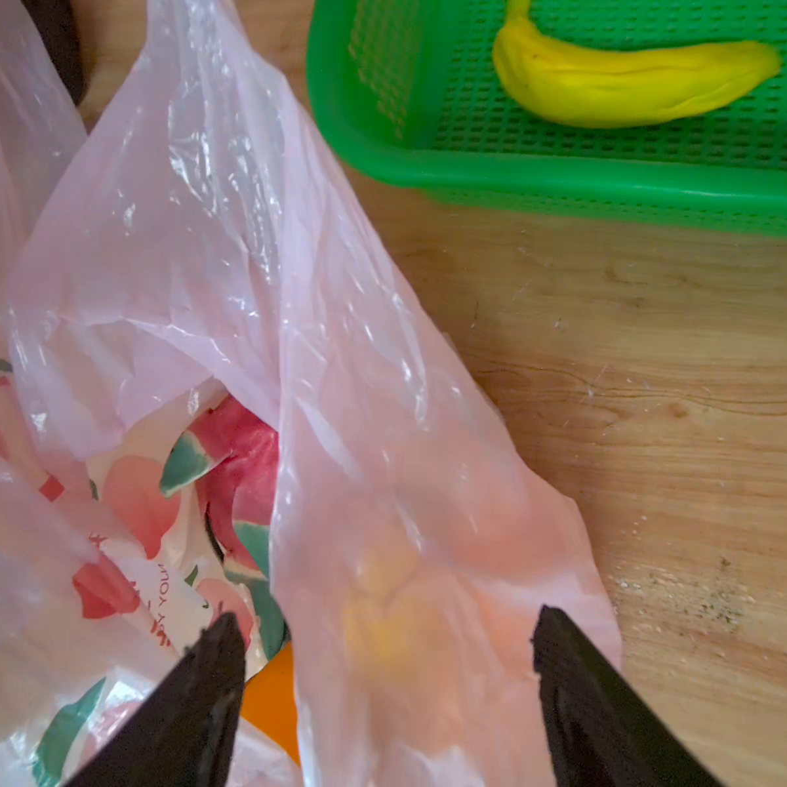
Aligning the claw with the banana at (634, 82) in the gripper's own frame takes 13.1 centimeters to the right and 11.9 centimeters up.
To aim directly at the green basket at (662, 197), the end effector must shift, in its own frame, up.
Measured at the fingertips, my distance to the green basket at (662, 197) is 18.5 centimeters.
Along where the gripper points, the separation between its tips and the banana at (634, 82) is 22.6 centimeters.
